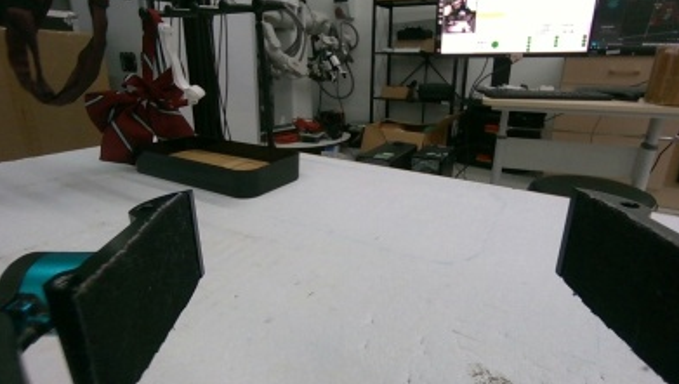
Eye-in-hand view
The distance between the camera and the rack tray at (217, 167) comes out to 39cm.
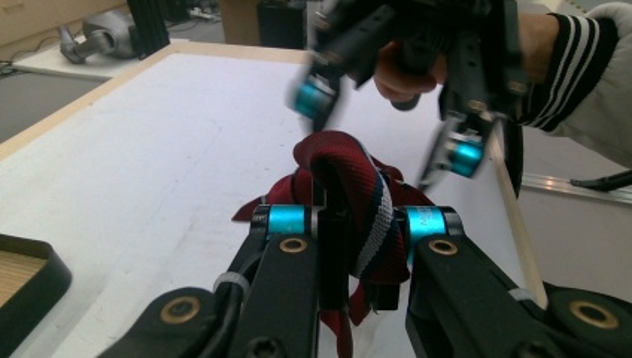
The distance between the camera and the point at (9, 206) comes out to 29cm.
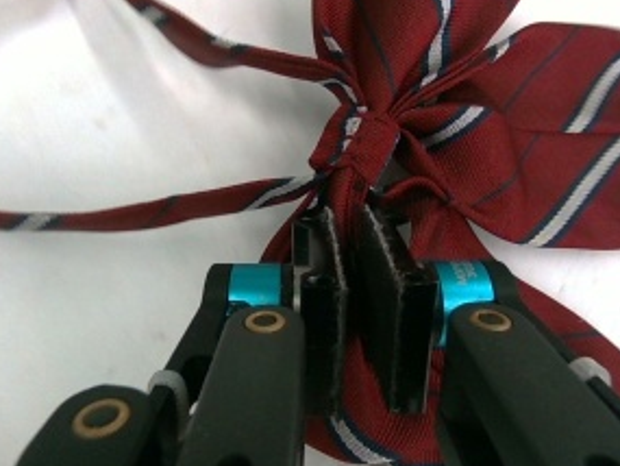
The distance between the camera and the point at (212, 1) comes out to 14cm.
